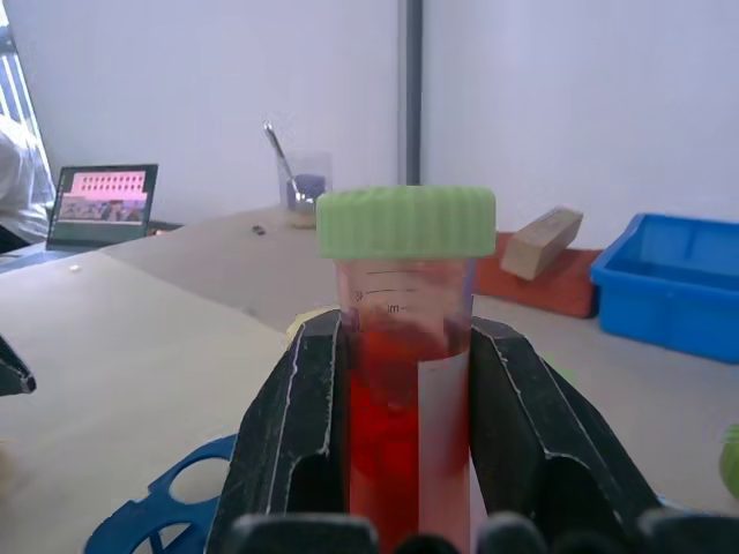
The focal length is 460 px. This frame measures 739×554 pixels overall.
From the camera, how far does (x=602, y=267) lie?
394 millimetres

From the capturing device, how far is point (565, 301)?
16.94 inches

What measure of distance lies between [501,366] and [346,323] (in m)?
0.027

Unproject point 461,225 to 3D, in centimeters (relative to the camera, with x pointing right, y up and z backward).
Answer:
(1.5, 0.8, -7.2)

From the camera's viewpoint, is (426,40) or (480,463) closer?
(480,463)

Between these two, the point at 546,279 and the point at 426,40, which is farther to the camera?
the point at 426,40

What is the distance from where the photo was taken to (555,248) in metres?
0.475

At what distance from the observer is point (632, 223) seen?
1.722ft

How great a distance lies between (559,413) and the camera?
6.2 centimetres

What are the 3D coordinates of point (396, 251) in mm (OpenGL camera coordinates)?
(5, 4, -72)

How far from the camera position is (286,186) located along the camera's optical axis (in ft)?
2.498

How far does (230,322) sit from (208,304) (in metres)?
0.054

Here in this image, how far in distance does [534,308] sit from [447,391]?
1.305ft

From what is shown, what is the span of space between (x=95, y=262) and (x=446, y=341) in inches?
26.04

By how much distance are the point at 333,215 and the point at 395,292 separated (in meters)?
0.016

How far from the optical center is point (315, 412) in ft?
0.200

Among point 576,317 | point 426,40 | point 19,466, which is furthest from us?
point 426,40

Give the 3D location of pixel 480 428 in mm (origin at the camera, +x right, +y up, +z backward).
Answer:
(20, -26, -78)

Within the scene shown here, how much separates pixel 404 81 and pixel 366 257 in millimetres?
983

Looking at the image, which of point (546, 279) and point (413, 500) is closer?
point (413, 500)

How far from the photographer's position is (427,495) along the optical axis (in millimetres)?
81

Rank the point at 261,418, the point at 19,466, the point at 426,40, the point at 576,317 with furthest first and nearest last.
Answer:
the point at 426,40 → the point at 576,317 → the point at 19,466 → the point at 261,418

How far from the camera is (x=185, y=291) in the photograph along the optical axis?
19.94 inches
